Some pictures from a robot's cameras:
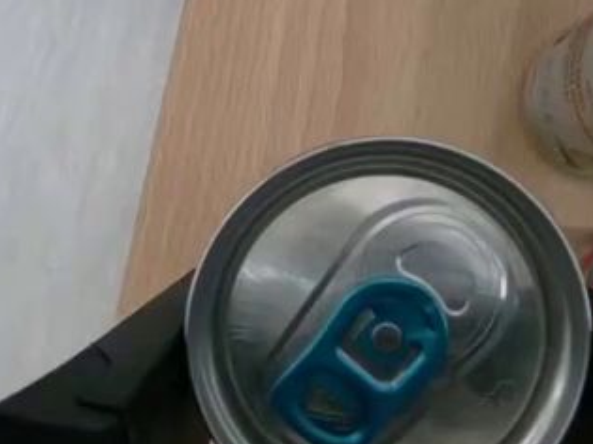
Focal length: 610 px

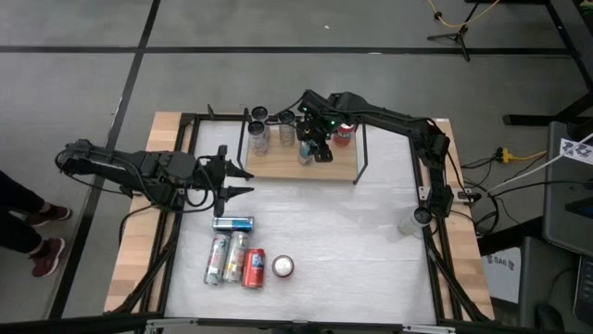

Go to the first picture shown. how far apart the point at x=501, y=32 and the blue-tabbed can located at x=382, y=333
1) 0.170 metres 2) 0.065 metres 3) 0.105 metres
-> 1) 0.170 metres
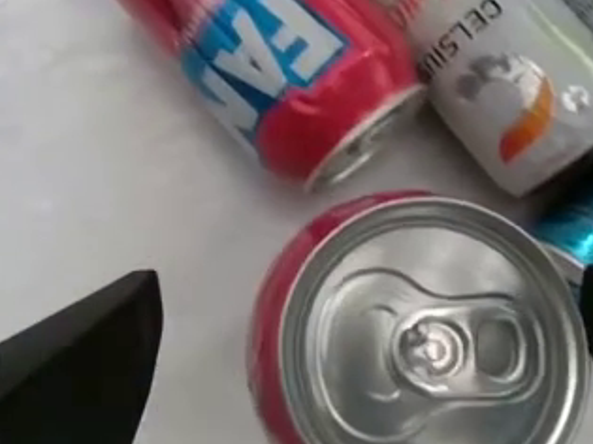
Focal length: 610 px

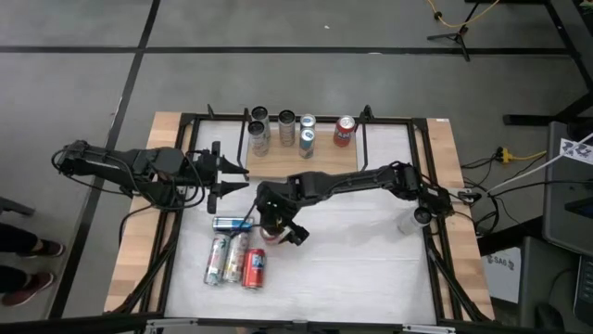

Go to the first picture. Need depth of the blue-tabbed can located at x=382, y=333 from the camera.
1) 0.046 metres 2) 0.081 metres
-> 2) 0.081 metres
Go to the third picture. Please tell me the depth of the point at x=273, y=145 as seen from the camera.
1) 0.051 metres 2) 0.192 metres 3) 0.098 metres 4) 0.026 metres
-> 2) 0.192 metres
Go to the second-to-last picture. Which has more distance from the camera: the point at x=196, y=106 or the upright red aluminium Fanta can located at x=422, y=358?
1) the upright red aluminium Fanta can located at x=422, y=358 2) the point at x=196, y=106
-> 2) the point at x=196, y=106
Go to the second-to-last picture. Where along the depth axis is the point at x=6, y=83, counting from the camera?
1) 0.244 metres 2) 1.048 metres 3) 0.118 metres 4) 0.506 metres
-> 1) 0.244 metres
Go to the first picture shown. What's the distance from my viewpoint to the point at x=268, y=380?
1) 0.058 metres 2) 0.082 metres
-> 2) 0.082 metres
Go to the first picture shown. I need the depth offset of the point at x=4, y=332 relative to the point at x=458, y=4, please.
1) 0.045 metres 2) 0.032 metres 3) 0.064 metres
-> 1) 0.045 metres
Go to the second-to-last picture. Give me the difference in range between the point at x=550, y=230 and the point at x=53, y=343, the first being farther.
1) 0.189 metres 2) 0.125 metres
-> 2) 0.125 metres
